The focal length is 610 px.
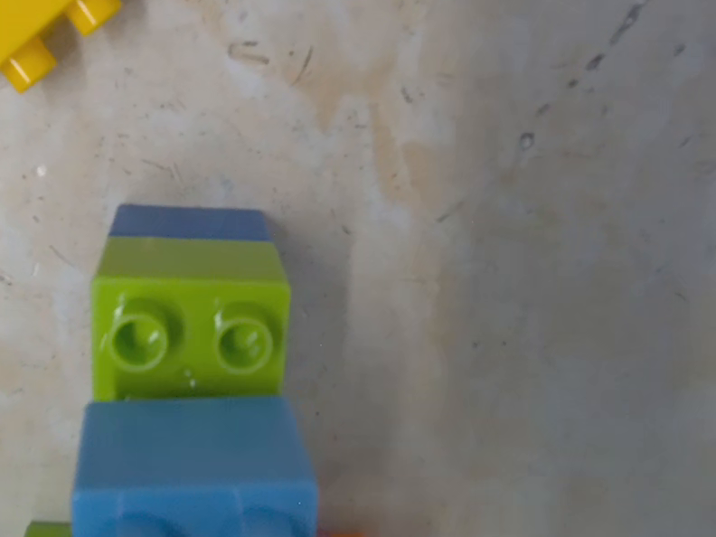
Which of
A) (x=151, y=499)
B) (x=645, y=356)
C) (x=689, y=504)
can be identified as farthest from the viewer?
(x=689, y=504)

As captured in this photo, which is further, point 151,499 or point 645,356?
point 645,356

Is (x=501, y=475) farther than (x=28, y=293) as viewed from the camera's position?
Yes

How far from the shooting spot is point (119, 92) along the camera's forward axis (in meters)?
0.113

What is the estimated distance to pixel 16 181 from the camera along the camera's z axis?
0.113m

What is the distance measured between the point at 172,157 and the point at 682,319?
12.1cm

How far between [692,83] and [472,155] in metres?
0.046

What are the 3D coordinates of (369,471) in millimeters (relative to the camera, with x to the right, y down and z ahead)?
(1, 46, 160)

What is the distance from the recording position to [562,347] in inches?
6.29

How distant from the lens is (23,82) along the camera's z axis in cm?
9.7

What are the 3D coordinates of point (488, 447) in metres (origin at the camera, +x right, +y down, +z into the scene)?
(0.029, 0.040, 0.165)

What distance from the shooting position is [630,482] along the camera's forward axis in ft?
0.588

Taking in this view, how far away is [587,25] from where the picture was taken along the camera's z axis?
5.24 inches

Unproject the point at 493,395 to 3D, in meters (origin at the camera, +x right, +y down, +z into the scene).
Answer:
(0.029, 0.027, 0.160)

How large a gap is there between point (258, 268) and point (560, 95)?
75mm

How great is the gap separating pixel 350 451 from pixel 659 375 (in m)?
0.074

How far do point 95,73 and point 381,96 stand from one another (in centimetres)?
5.8

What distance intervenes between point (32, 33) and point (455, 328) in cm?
10.8

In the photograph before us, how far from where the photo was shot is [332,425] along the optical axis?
0.153m

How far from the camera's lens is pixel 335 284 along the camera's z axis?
0.140 m

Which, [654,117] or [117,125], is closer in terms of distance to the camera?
[117,125]

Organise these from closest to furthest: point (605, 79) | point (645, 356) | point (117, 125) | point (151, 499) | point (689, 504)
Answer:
point (151, 499)
point (117, 125)
point (605, 79)
point (645, 356)
point (689, 504)

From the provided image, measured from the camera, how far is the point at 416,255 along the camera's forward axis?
0.466 feet
